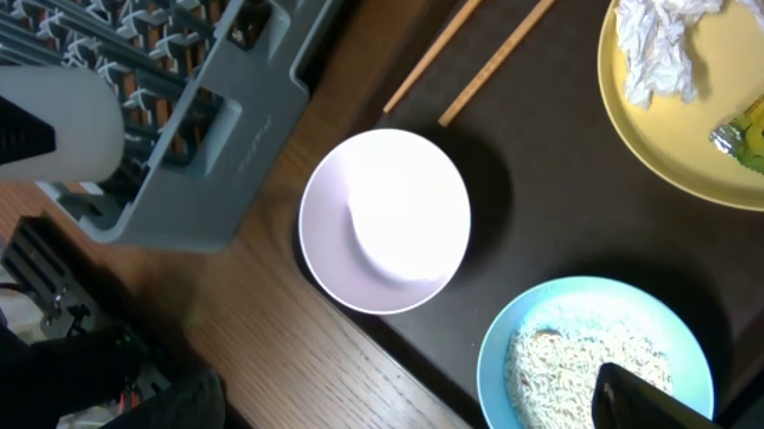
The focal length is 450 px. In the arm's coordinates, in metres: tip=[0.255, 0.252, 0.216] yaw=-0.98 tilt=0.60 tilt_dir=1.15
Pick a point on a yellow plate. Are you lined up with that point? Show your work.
Yellow plate: pixel (743, 60)
Going straight down, the gripper lands at: (509, 319)
Offset right in the image ≈ 0.134 m
Offset up in the image ≈ 0.153 m
Image right, in the arm's axes = (cos(yaw), sin(yaw)) = (cos(-0.98), sin(-0.98)) = (0.557, -0.830)
Image up, in the arm's axes = (-sin(yaw), cos(yaw)) = (0.830, 0.557)
Move = offset right × image right + offset up × image up = 0.134 × (0.557, -0.830) + 0.153 × (0.830, 0.557) = (0.202, -0.026) m
Goal = tip + move = (0.255, 0.252) + (0.202, -0.026) = (0.457, 0.226) m
Distance to move = √(0.202² + (-0.026)²) = 0.204 m
Lined up (within 0.02 m)? 0.204 ≥ 0.02, so no
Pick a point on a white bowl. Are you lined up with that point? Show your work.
White bowl: pixel (385, 207)
Going straight down, the gripper lands at: (509, 319)
Offset right in the image ≈ -0.093 m
Offset up in the image ≈ 0.077 m
Image right, in the arm's axes = (cos(yaw), sin(yaw)) = (cos(-0.98), sin(-0.98)) = (0.557, -0.830)
Image up, in the arm's axes = (-sin(yaw), cos(yaw)) = (0.830, 0.557)
Move = offset right × image right + offset up × image up = -0.093 × (0.557, -0.830) + 0.077 × (0.830, 0.557) = (0.012, 0.120) m
Goal = tip + move = (0.255, 0.252) + (0.012, 0.120) = (0.267, 0.372) m
Distance to move = √(0.012² + 0.120²) = 0.121 m
Lined up (within 0.02 m)? 0.121 ≥ 0.02, so no
